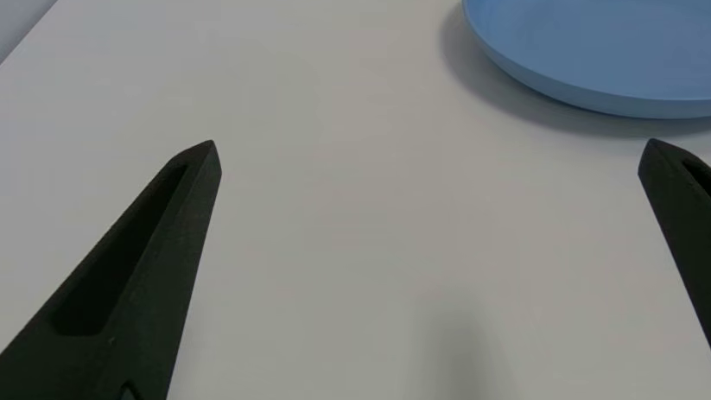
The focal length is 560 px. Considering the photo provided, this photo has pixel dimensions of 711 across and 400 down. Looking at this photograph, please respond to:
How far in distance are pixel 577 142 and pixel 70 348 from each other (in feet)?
0.79

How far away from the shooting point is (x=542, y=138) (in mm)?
268

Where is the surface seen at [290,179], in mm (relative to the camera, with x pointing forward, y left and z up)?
(274, 31, 10)

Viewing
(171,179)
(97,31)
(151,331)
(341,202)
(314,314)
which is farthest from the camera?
(97,31)

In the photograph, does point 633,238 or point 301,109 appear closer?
point 633,238

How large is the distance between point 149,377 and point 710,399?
6.64 inches

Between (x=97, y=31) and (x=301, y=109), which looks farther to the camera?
(x=97, y=31)

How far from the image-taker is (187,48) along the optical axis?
385 millimetres

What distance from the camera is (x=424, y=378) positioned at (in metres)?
0.19

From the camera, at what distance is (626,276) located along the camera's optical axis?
0.672 ft

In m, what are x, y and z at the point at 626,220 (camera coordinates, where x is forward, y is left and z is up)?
(0.224, -0.113, -0.009)

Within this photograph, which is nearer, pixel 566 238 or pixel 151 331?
pixel 151 331

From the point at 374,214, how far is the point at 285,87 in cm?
12.3

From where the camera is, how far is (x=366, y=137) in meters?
0.29

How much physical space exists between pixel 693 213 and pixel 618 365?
0.344ft

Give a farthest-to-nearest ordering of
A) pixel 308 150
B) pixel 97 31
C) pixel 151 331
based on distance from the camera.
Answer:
pixel 97 31 > pixel 308 150 > pixel 151 331

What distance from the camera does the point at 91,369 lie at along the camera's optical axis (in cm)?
7.0

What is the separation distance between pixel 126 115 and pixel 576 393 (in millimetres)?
284

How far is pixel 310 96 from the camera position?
1.057 ft

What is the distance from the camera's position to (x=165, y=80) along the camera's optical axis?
35.9 cm

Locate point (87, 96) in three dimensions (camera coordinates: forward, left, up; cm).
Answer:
(36.0, 16.8, 6.6)

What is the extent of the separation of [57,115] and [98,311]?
1.006 ft

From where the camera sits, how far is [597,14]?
1.084 ft
